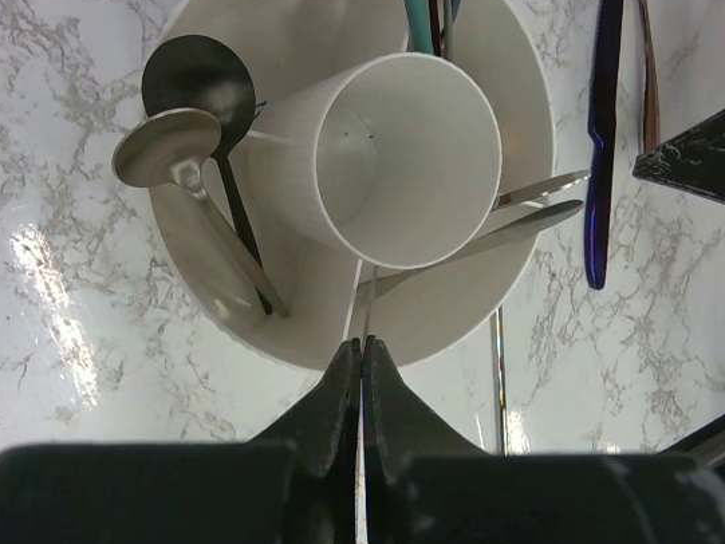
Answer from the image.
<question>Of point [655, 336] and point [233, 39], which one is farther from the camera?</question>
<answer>Point [655, 336]</answer>
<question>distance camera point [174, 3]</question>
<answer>9.0 in</answer>
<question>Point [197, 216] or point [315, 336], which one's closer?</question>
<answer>Point [197, 216]</answer>
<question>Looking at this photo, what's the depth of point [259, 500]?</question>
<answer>1.2 in</answer>
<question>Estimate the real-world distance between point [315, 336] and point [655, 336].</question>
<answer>11.9 in</answer>
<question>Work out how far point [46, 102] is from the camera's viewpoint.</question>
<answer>8.5 in</answer>
